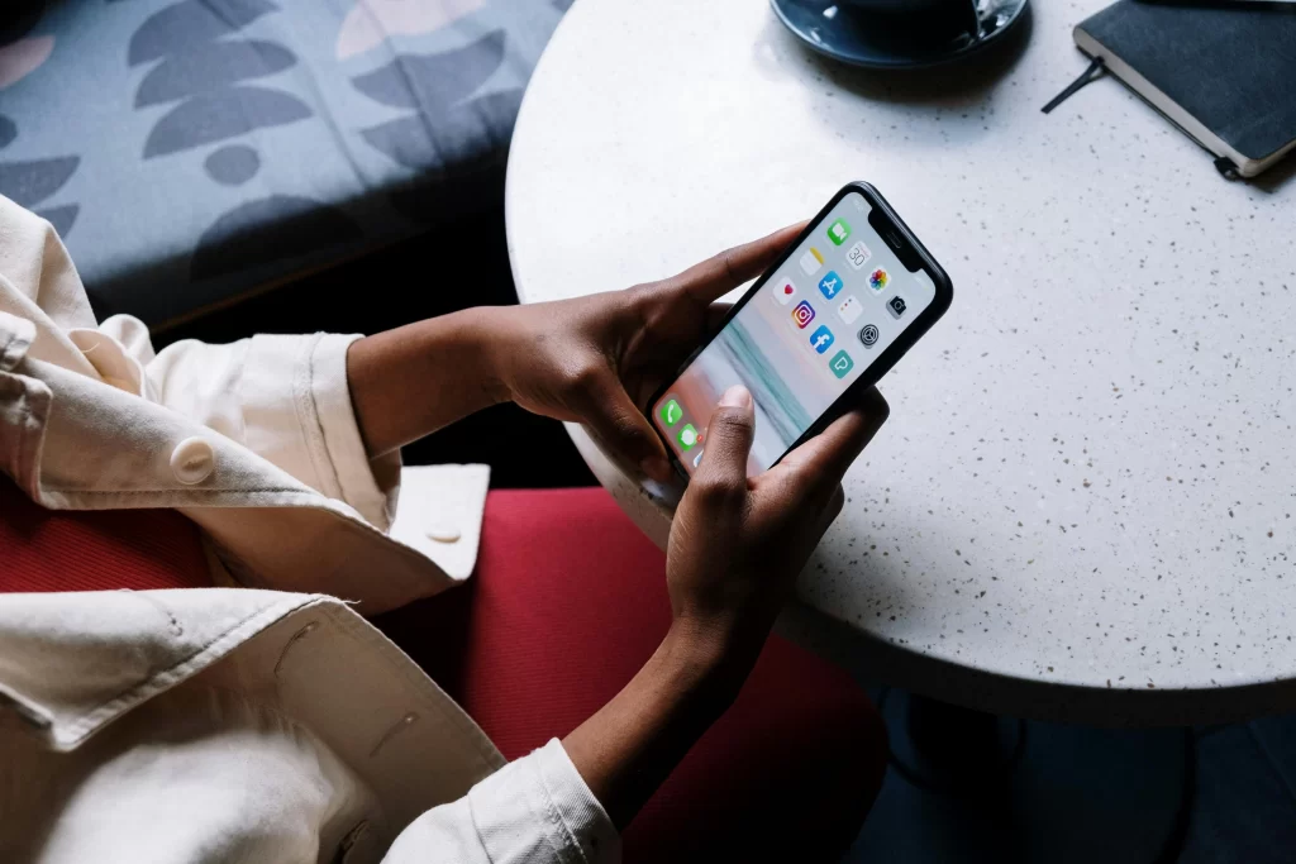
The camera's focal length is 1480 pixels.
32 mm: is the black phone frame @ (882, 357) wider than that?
yes
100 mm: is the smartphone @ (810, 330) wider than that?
no
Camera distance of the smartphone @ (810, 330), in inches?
25.4 in
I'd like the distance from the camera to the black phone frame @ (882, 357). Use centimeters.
61.7 cm
